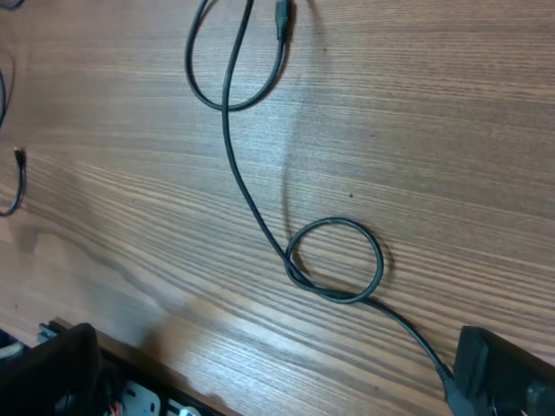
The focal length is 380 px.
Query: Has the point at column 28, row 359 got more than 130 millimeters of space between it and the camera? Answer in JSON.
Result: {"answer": false}
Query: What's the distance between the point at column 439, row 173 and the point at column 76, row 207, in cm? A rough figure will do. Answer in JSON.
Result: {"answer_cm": 46}
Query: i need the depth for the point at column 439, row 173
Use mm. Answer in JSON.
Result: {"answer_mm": 305}
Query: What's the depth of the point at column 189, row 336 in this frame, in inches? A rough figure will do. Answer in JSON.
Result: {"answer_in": 17}
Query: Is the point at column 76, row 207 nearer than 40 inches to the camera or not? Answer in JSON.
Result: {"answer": true}
